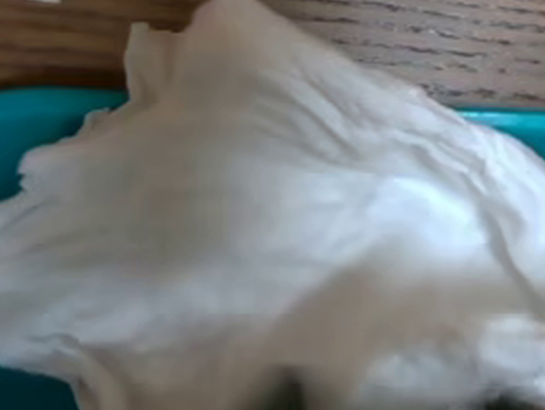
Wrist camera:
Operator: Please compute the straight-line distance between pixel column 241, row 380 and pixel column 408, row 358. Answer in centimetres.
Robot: It's about 2.5 centimetres.
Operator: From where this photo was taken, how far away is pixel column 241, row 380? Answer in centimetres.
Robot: Close to 10.7 centimetres.
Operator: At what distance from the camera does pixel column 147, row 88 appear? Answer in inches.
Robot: Roughly 4.9 inches from the viewpoint.
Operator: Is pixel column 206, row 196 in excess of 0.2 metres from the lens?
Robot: no
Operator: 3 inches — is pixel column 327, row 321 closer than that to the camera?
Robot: no
